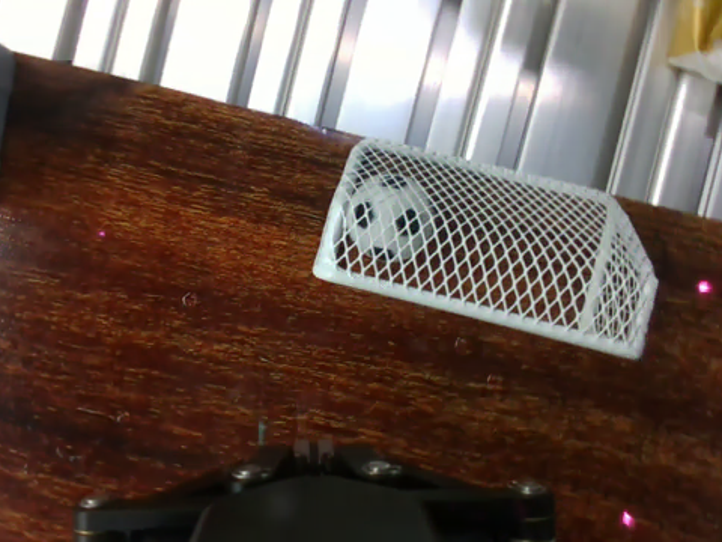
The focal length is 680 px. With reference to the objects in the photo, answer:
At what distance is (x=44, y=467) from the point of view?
0.968 ft

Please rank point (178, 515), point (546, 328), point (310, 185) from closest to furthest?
point (178, 515) → point (546, 328) → point (310, 185)

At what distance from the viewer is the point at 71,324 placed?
294mm

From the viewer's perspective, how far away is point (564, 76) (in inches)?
11.67

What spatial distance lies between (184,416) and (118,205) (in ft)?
0.318

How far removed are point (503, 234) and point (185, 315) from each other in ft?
0.465

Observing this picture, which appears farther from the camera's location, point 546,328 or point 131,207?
point 131,207

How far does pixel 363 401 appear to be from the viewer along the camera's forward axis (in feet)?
0.967

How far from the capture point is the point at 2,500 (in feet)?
0.969

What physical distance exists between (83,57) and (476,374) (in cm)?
22.1

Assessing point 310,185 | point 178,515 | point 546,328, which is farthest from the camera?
point 310,185

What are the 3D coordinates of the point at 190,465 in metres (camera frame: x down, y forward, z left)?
(0.085, 0.295, 0.075)

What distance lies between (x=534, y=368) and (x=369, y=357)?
2.77 inches

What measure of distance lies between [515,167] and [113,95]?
0.584 ft

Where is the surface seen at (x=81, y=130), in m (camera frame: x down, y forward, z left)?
(-0.062, 0.294, 0.123)

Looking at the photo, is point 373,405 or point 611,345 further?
point 373,405

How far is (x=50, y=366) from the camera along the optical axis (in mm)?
294

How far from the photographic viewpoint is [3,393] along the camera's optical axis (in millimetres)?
295

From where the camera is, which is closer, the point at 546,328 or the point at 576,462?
the point at 546,328

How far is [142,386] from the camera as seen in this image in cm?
29.5

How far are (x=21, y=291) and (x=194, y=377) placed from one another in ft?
0.281

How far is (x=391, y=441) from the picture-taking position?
0.965 feet

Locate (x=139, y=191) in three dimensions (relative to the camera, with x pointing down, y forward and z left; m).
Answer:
(-0.035, 0.294, 0.097)
